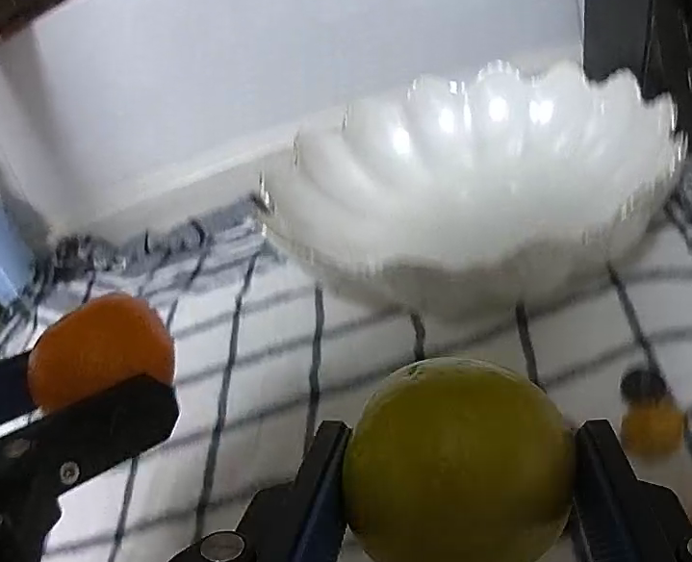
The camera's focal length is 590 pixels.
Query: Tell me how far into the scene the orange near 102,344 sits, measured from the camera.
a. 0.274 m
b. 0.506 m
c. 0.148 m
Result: c
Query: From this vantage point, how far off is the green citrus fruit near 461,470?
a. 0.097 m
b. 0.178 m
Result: a
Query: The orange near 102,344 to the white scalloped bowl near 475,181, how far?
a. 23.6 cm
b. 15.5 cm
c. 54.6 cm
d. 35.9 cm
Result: d
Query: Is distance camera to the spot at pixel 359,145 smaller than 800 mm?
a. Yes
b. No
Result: a
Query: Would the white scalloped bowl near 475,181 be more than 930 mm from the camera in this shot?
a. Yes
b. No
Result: b
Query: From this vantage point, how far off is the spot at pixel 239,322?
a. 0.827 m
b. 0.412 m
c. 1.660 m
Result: b
